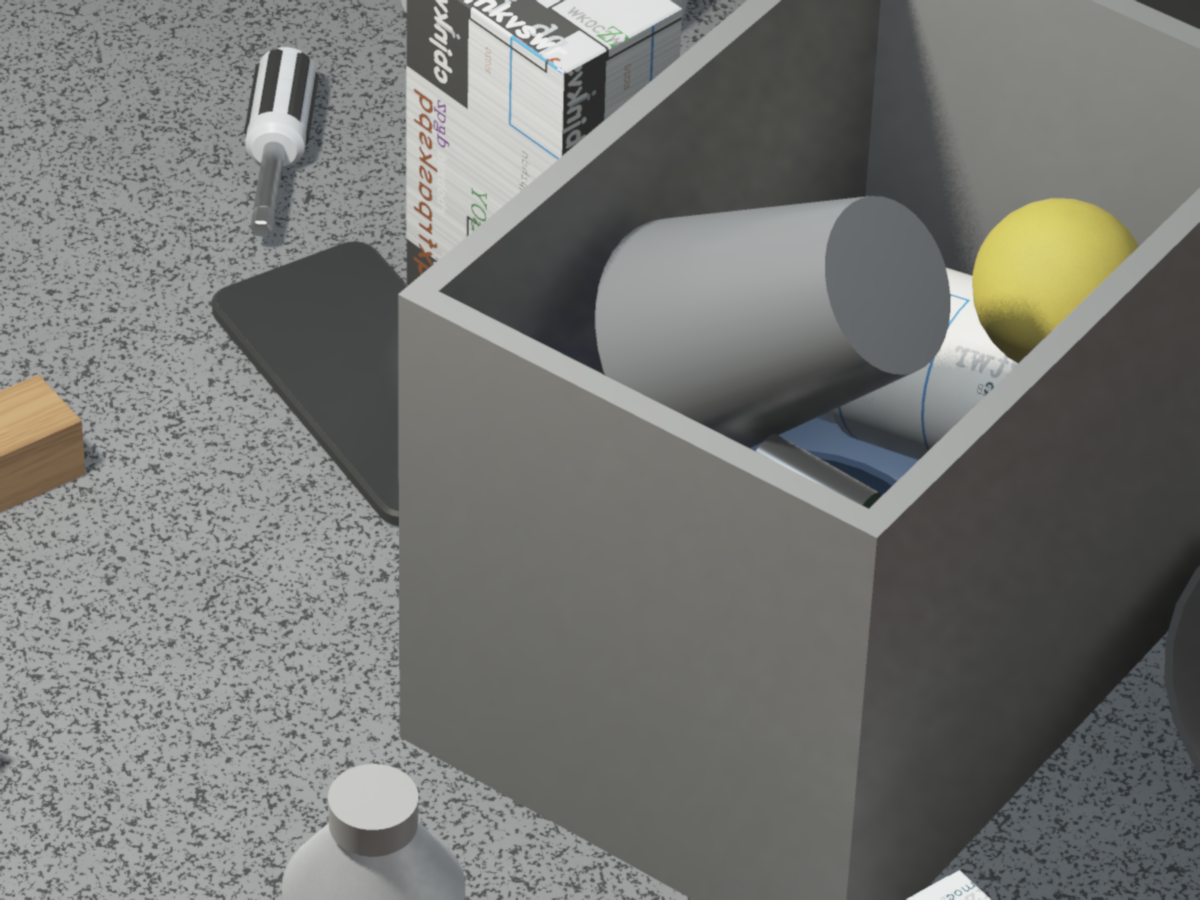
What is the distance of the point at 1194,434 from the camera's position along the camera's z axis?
1907 mm

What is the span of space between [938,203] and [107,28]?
420 millimetres

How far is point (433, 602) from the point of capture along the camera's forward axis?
1.865 metres

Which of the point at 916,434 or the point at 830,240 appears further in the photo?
the point at 916,434

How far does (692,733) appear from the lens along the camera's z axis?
1.813 m

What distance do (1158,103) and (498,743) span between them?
1.127 ft

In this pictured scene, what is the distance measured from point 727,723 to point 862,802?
2.18 inches

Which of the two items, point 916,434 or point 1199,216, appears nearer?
point 1199,216

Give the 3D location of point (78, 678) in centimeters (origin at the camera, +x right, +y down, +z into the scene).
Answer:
(-19.8, 8.7, 194.4)

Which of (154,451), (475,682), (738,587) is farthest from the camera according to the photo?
(154,451)

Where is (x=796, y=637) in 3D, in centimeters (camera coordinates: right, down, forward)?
(6.7, 6.4, 174.7)

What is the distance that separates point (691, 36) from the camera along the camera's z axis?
7.361ft

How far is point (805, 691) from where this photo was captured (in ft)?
5.777

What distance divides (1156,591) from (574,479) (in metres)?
0.283

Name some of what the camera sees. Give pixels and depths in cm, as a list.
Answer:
- screwdriver (278, 124): 215.2 cm

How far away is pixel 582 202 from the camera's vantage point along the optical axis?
1.841 meters

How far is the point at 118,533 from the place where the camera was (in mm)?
2003

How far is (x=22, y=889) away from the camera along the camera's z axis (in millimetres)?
1864
